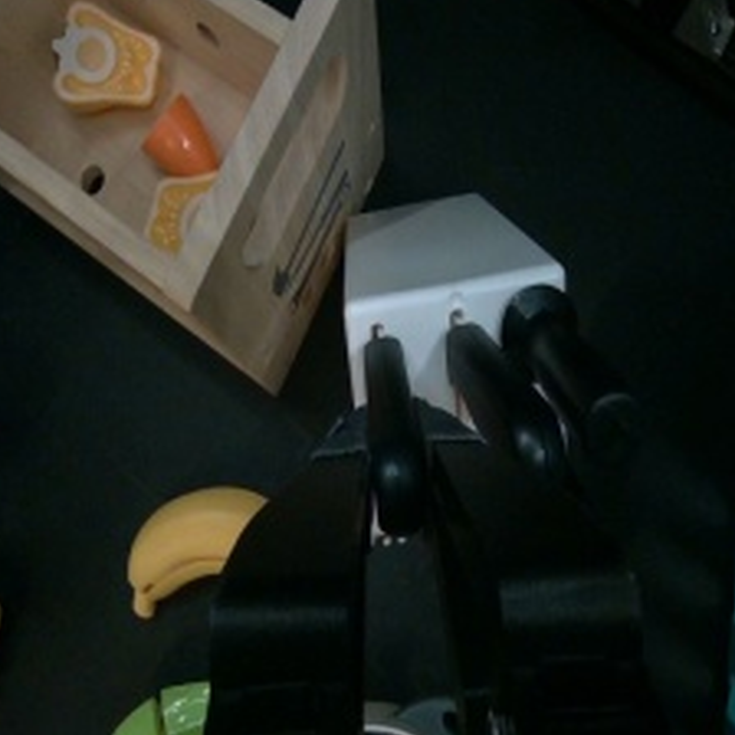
Is the claim 'the banana seen at (x=188, y=539) is not on the right side of the photo' correct? Answer in JSON.
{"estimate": "yes"}
If you guide a person facing the camera toward the banana seen at (x=188, y=539) by clock directions, with 12 straight ahead, is it closer to 3 o'clock or 9 o'clock? Answer in JSON.
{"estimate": "3 o'clock"}
